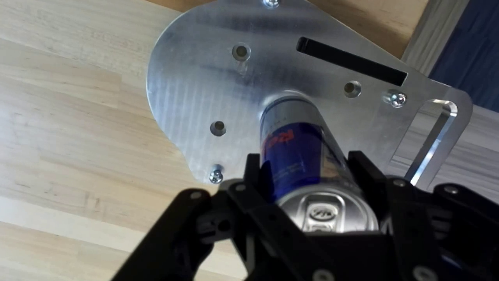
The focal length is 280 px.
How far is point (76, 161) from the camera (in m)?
0.291
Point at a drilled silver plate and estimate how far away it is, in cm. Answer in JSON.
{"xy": [208, 88], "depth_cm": 24.5}
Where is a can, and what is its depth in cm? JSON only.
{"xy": [316, 192], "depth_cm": 12.1}
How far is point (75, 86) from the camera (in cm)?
26.4
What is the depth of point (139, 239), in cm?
32.5
